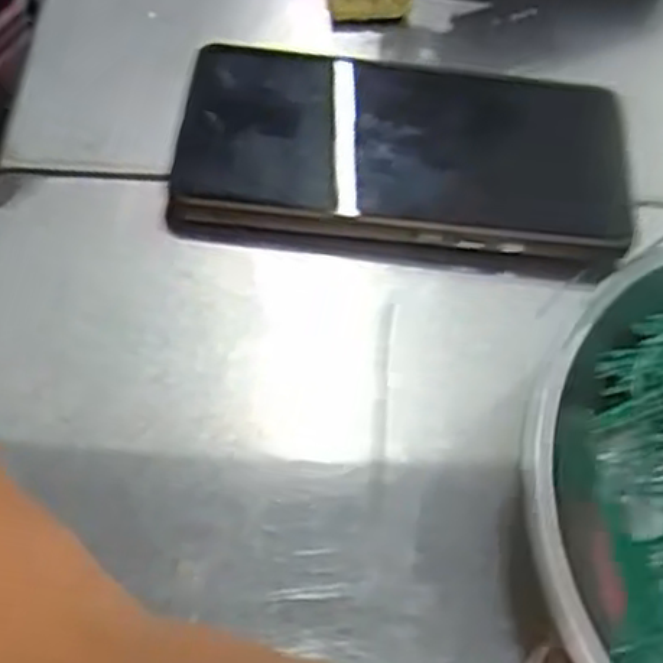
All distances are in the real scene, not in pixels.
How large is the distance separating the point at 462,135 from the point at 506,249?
5.1 cm

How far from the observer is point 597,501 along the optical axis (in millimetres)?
319

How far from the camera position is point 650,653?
29.8 cm

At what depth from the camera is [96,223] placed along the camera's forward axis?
36.4cm

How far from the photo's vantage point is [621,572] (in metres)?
0.31

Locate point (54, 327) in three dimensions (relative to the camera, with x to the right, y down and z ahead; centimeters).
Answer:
(-8.8, -0.2, 33.8)

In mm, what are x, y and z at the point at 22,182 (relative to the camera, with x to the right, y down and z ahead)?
(-108, -53, 366)

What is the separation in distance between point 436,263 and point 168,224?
9.6 cm

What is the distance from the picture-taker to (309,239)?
363mm

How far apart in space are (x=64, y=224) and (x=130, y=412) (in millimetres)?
76

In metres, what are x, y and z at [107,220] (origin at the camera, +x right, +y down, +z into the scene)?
(-0.078, -0.039, 0.364)

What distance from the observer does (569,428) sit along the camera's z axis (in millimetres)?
324

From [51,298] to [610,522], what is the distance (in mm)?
190

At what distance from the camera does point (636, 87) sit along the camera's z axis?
1.646 ft

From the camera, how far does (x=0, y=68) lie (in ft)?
2.19

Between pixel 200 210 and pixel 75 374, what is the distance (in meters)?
0.07

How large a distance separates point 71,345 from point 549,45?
0.28 metres

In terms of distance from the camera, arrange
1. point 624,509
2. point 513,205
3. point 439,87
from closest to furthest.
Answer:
point 624,509
point 513,205
point 439,87

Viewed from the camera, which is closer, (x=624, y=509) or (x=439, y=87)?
(x=624, y=509)

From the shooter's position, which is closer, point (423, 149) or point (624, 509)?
point (624, 509)

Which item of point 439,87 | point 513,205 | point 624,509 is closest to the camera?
point 624,509

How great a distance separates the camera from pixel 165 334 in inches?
13.42
